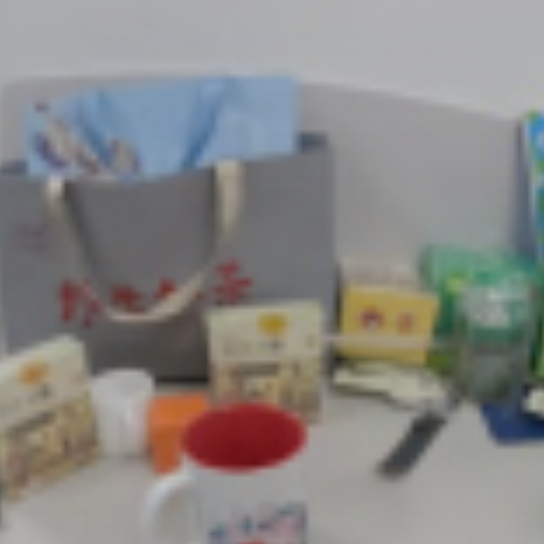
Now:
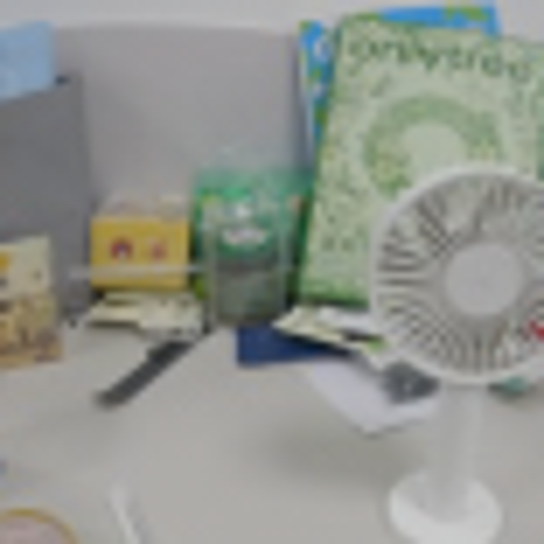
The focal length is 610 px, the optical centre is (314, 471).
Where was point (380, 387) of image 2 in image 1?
out of view
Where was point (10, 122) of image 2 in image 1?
[273, 177]
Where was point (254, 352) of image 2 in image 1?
[505, 429]
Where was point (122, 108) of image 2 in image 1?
[356, 175]
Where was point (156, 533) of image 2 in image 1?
out of view
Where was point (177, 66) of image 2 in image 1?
[412, 140]
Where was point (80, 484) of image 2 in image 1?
out of view
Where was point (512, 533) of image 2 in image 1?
out of view
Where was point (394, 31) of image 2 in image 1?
out of view
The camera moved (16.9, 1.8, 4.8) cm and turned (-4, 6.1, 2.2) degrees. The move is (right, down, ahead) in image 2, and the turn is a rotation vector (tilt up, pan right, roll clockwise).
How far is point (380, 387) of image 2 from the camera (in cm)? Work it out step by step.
In image 1: out of view, so can't triangulate
Depth by eye ~ 48.7 cm
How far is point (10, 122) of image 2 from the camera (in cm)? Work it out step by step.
In image 1: (273, 177)
Lens distortion: too large to triangulate
Depth by eye ~ 41.2 cm
